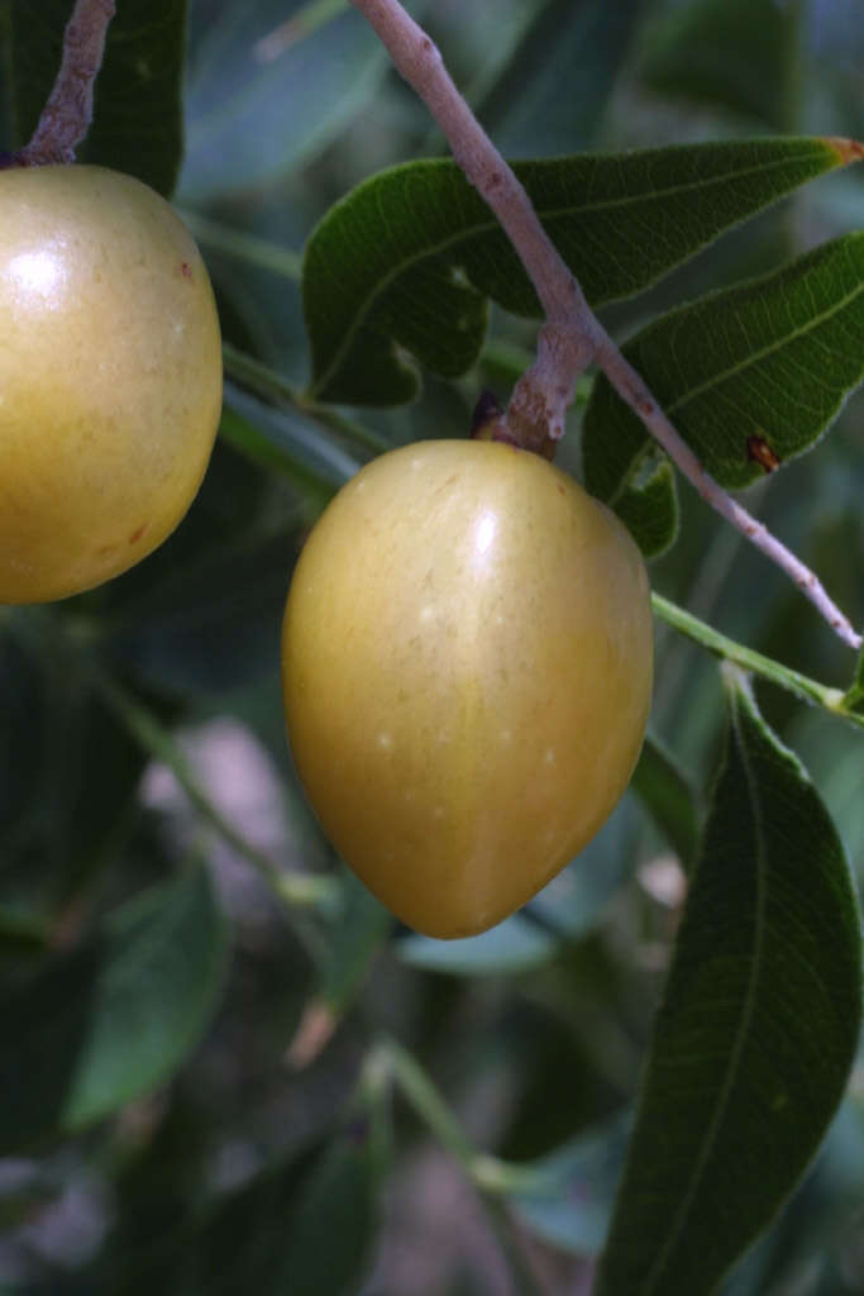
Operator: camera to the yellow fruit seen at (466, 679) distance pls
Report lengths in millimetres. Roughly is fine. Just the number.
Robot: 143
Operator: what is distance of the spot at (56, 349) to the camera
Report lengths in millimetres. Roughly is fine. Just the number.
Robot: 140
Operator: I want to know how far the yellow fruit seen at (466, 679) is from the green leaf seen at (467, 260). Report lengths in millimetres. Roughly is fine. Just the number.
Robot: 36
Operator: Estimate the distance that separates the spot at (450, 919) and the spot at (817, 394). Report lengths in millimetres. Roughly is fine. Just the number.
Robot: 42
